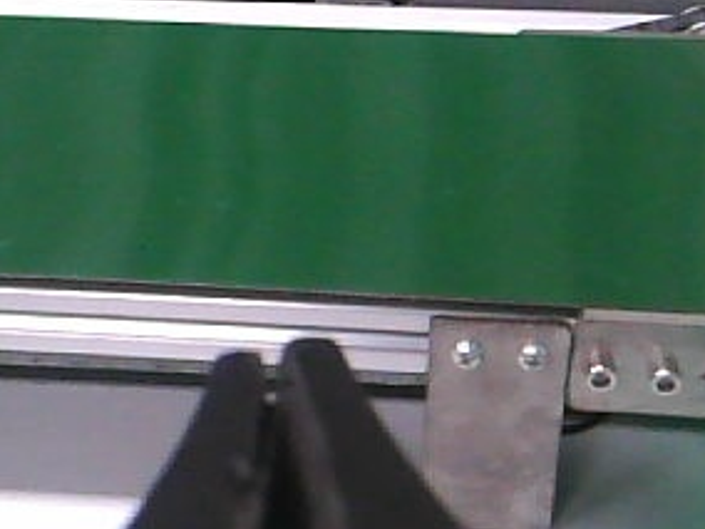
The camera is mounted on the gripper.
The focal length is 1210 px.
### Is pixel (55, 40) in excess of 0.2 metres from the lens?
yes

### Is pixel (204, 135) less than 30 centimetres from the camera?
no

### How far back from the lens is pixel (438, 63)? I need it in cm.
39.0 centimetres

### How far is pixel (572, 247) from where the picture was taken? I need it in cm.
31.2 centimetres

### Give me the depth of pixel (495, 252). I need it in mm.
310 millimetres

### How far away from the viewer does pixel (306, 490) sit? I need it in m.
0.091 metres

